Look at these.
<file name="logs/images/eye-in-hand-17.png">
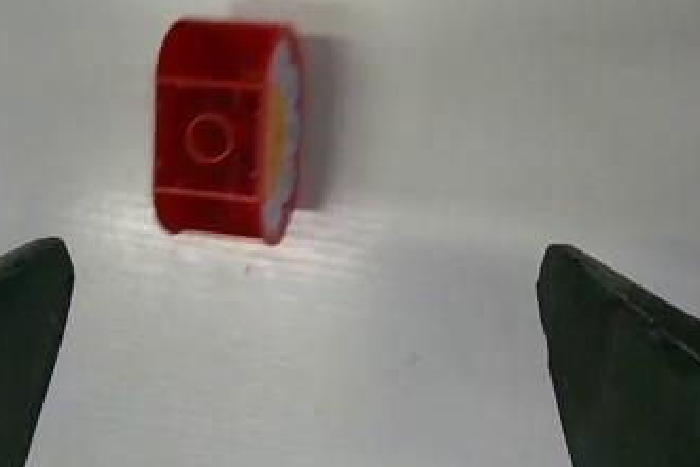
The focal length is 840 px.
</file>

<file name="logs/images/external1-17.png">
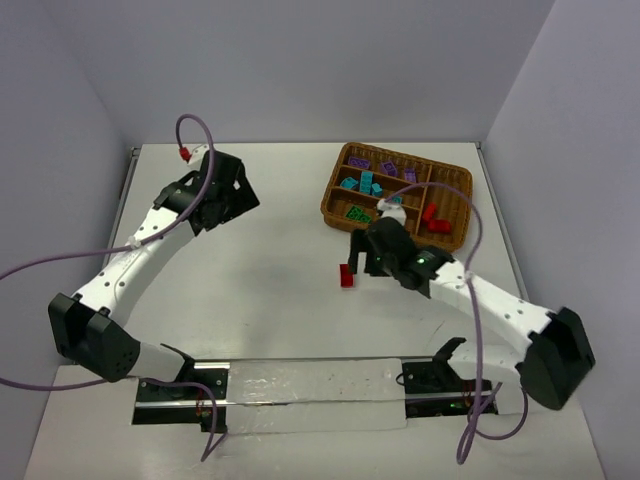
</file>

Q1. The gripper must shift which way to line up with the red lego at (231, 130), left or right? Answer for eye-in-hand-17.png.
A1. Left

